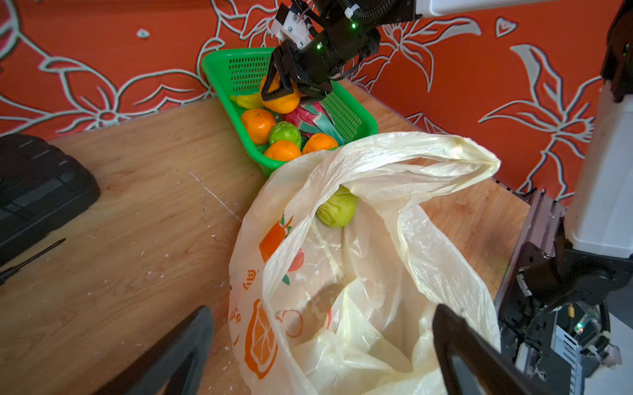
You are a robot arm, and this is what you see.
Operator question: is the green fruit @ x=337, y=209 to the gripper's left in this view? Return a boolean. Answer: False
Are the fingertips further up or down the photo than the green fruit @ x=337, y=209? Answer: Down
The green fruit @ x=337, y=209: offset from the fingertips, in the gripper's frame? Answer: 0.030 m to the right, 0.101 m down and 0.249 m forward
